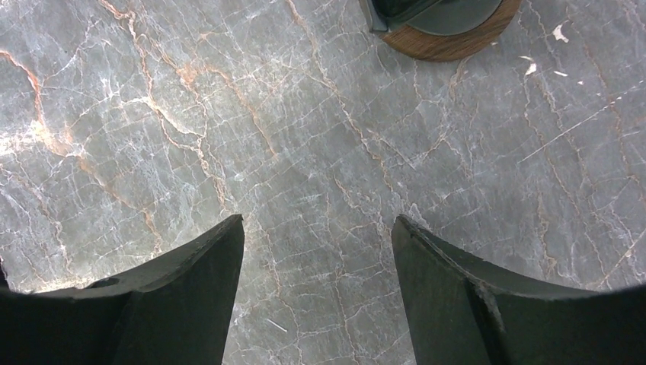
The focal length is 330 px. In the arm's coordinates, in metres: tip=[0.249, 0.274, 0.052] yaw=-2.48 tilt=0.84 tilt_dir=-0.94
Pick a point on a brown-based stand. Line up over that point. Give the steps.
Brown-based stand: pixel (440, 49)
Going straight down, the gripper lands at: (315, 208)
Offset right in the picture ≈ 0.068 m
Offset up in the picture ≈ 0.090 m
Picture right, in the arm's axes = (cos(yaw), sin(yaw)) = (cos(-2.48), sin(-2.48)) = (-0.789, -0.614)
Picture up, in the arm's axes = (-sin(yaw), cos(yaw)) = (0.614, -0.789)
Move = offset right × picture right + offset up × picture up = 0.068 × (-0.789, -0.614) + 0.090 × (0.614, -0.789) = (0.002, -0.113) m
Goal = tip + move = (0.249, 0.274) + (0.002, -0.113) = (0.251, 0.161) m
Distance to move = √(0.002² + (-0.113)²) = 0.113 m
Lined up already (within 0.02 m)? 0.113 ≥ 0.02, so no
